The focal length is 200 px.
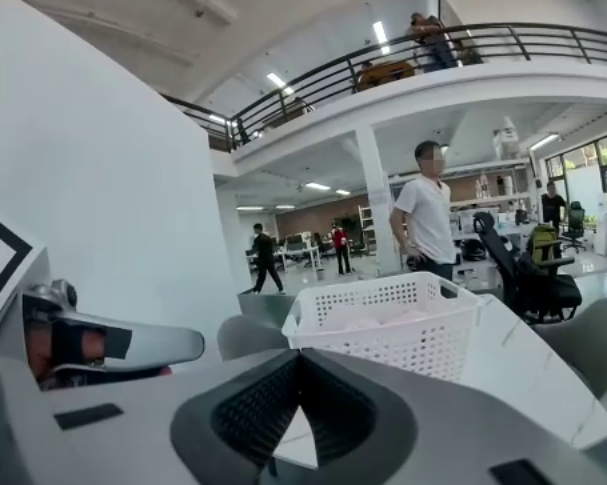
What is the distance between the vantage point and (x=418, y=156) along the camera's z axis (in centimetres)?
127.5

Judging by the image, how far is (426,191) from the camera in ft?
4.050

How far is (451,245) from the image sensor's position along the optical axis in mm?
1289

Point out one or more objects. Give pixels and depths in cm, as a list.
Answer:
- basket [384, 311]: 55.6 cm

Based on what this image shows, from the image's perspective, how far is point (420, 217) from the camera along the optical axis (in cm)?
127.6

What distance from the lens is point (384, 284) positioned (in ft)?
1.822

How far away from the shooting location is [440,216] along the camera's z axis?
1.237 m
